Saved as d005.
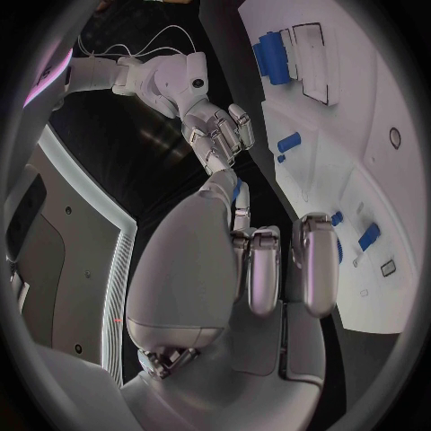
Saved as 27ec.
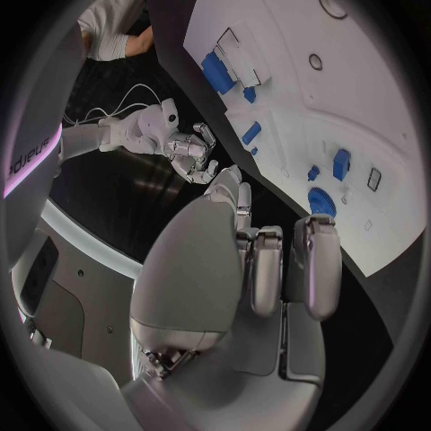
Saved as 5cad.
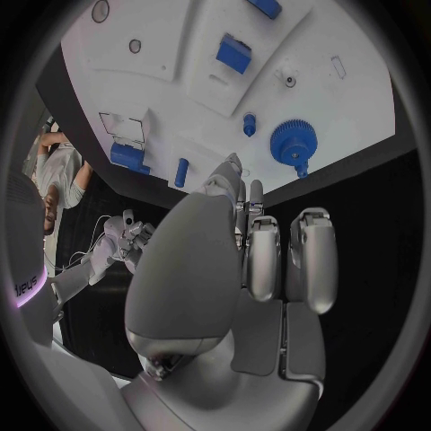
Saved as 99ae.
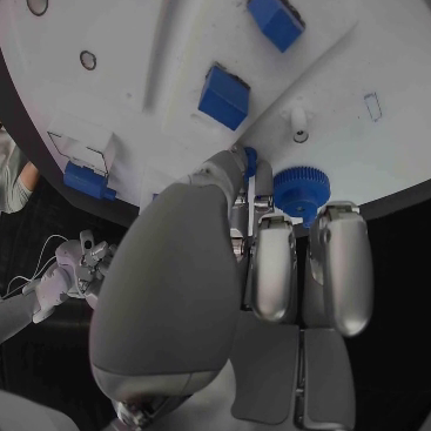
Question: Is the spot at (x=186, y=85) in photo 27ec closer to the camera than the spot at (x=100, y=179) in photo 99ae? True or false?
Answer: False

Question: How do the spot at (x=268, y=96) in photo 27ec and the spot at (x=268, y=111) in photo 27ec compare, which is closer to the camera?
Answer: The spot at (x=268, y=96) in photo 27ec

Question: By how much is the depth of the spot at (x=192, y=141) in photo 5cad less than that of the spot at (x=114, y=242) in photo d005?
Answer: 90.1 centimetres

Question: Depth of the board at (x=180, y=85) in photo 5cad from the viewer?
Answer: Approximately 9.2 centimetres

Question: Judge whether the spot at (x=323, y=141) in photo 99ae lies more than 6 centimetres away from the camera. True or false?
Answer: True

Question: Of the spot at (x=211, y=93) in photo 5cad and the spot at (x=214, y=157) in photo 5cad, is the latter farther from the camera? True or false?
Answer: True

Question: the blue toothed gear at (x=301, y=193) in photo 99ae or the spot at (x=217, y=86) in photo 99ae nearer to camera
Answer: The spot at (x=217, y=86) in photo 99ae

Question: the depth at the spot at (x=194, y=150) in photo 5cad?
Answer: Approximately 16.6 centimetres

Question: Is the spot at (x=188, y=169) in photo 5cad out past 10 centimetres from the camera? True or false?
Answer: True

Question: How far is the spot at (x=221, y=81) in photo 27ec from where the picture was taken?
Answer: Approximately 14.8 centimetres

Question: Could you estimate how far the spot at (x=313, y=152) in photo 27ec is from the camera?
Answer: Approximately 11.7 centimetres

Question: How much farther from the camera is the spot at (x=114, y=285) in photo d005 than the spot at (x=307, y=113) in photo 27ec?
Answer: 82.1 centimetres

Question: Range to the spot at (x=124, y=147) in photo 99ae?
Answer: Approximately 13.9 centimetres

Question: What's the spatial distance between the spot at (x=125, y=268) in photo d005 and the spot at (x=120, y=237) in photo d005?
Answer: Approximately 30.4 centimetres

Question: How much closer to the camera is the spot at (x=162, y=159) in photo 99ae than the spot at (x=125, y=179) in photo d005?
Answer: 83.7 centimetres

